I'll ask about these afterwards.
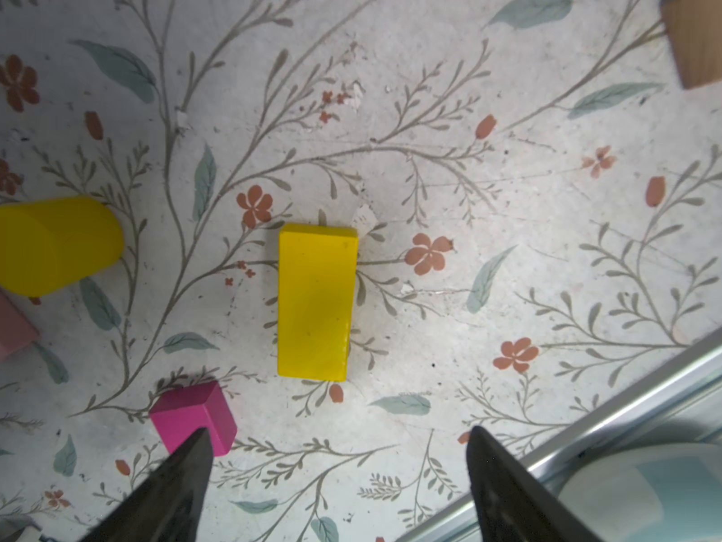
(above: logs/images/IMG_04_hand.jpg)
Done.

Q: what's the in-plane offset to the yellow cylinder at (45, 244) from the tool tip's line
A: 9.7 cm to the left, 5.0 cm up
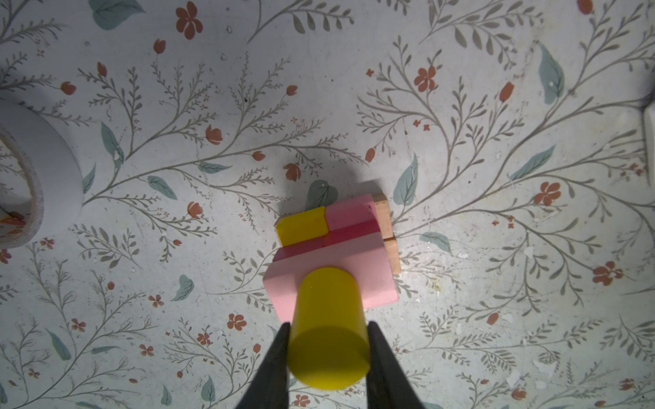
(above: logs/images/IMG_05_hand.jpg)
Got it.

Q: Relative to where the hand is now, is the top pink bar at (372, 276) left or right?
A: Right
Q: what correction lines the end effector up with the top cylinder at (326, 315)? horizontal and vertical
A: 0.0 cm to the right, 2.0 cm up
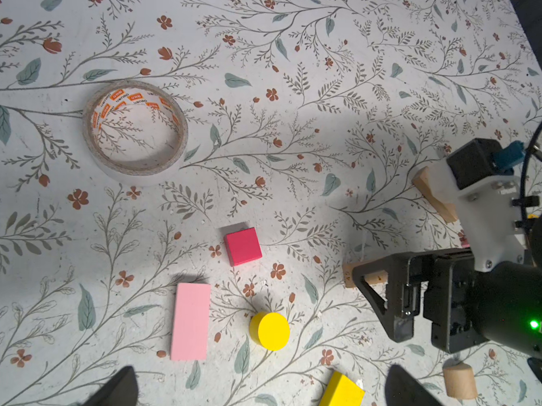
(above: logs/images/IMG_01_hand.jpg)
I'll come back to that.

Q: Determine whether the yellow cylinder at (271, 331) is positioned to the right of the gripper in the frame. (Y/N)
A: Y
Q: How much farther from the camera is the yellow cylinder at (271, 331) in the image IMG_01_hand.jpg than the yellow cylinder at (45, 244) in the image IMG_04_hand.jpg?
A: 13.8 cm
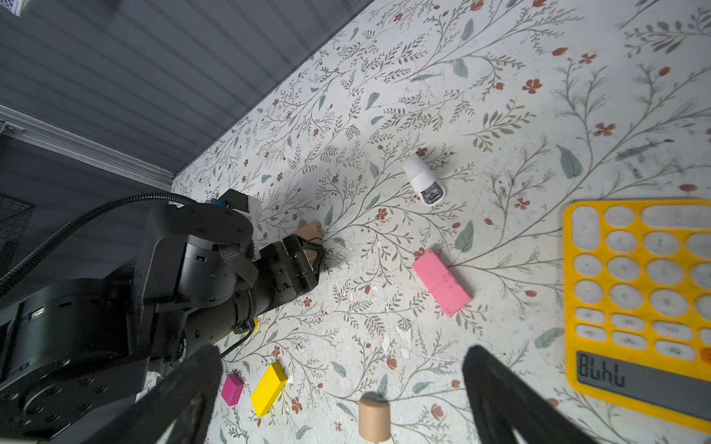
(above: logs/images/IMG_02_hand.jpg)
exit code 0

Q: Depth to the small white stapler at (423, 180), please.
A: Approx. 26.4 cm
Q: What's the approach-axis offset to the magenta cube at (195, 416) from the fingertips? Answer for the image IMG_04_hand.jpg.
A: Approx. 3.8 cm
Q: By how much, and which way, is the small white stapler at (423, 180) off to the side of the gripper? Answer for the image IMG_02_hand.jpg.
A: 8.7 cm to the right
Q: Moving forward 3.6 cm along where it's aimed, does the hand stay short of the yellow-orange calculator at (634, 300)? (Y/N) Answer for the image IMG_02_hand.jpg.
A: Y
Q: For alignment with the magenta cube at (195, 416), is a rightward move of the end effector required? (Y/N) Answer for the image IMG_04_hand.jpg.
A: N
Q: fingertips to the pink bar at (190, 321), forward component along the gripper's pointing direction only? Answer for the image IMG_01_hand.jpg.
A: Approx. 11.6 cm
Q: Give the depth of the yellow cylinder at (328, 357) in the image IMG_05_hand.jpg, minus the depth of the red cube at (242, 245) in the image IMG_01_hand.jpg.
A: -18.7 cm
